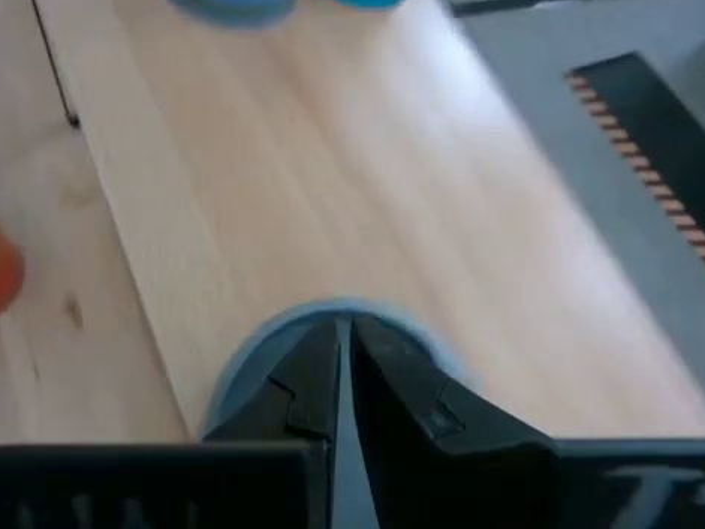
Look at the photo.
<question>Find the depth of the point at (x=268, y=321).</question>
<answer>6.7 inches</answer>
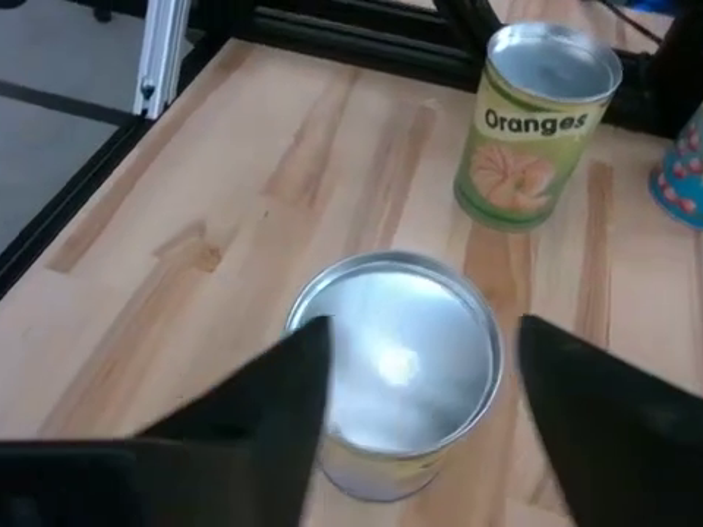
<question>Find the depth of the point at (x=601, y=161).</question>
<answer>12.9 inches</answer>
